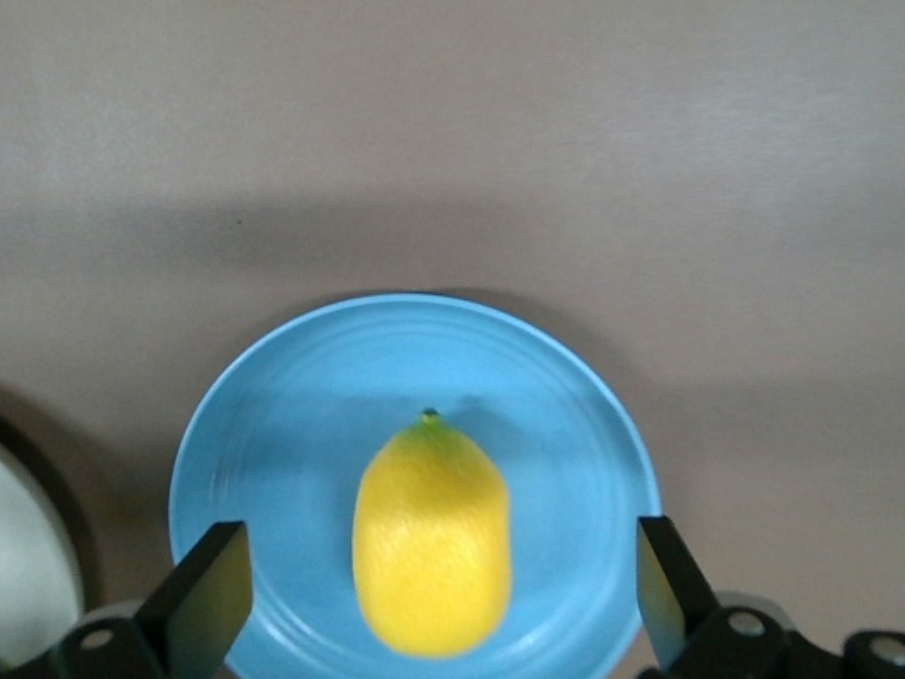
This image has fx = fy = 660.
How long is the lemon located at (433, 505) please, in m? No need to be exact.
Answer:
About 0.09 m, I think.
